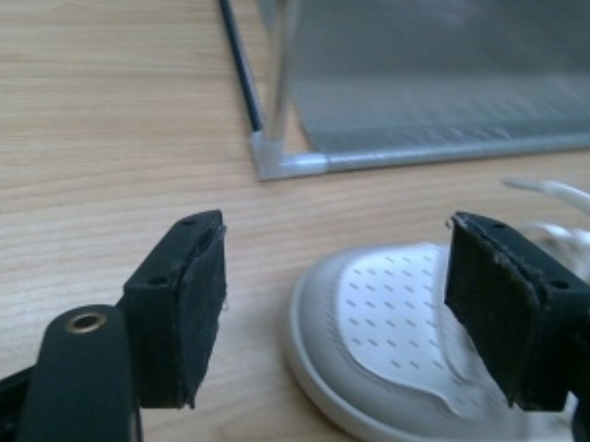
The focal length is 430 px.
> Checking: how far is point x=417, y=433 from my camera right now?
13.9 centimetres
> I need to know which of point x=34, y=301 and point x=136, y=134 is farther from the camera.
point x=136, y=134
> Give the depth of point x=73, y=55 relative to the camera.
25.9 centimetres
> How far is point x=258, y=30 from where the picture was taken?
29.9 centimetres
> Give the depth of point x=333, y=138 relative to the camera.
24.2 centimetres
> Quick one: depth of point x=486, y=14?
35.7 centimetres
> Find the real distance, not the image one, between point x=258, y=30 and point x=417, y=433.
26.7 centimetres
